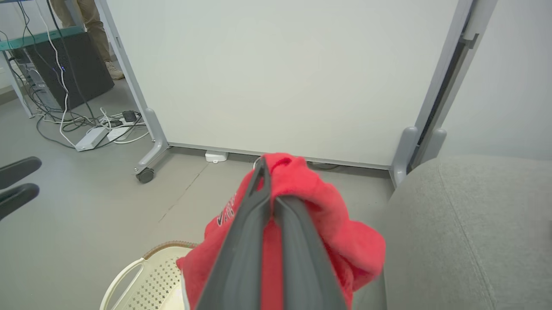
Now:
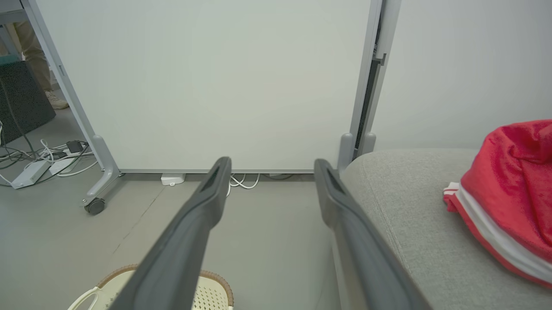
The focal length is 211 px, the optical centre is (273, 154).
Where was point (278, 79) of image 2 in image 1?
[338, 59]
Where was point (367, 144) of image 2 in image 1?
[434, 141]
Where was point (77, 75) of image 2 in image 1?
[133, 47]
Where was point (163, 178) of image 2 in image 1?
[207, 155]
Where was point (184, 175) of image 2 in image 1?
[227, 154]
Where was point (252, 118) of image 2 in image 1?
[303, 102]
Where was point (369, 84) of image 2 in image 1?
[449, 70]
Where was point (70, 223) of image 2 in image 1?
[122, 188]
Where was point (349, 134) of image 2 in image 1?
[414, 128]
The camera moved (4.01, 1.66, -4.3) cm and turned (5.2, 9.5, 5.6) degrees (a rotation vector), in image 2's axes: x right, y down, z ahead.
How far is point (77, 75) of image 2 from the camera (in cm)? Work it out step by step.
Match in image 1: (133, 47)
Lens distortion: too large to triangulate
Depth ~ 66.7 cm
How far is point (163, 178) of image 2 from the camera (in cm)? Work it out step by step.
Match in image 1: (207, 155)
Lens distortion: small
Corrected for the turn = (207, 155) rotated by (-5.2, -9.5, -5.6) degrees = (167, 184)
Parallax in y = 184 - 178 = 6 px, too small to triangulate
Depth ~ 89.2 cm
